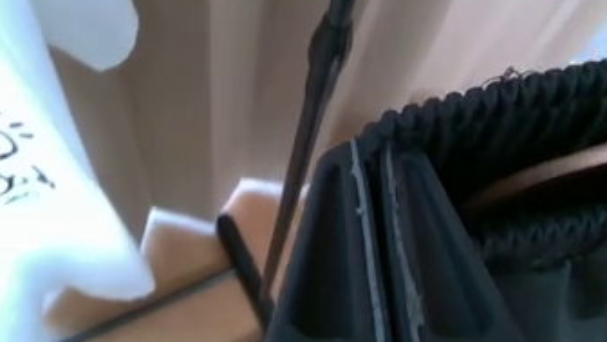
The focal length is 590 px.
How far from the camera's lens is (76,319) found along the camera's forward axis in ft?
3.818

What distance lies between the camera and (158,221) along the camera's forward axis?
129.3cm

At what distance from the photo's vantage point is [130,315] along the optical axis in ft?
3.906

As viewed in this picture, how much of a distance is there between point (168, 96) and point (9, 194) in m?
0.323

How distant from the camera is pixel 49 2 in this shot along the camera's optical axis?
1.576ft

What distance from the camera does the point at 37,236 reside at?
632mm

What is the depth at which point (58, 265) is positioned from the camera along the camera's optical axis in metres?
0.711

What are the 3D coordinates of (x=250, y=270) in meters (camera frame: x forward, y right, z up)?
(1.258, -0.110, -0.210)

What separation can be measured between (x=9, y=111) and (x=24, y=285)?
29.6 cm

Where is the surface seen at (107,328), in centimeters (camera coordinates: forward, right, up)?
(116.8, -38.3, -30.9)

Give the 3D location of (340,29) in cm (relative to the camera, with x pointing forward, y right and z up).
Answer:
(46.4, 3.0, 11.1)

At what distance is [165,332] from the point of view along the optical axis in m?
1.184

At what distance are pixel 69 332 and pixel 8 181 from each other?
0.706 metres

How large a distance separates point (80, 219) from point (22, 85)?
0.212 meters

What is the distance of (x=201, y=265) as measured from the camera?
1260 mm

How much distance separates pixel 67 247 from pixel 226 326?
1.943 feet

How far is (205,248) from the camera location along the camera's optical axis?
1.280 meters
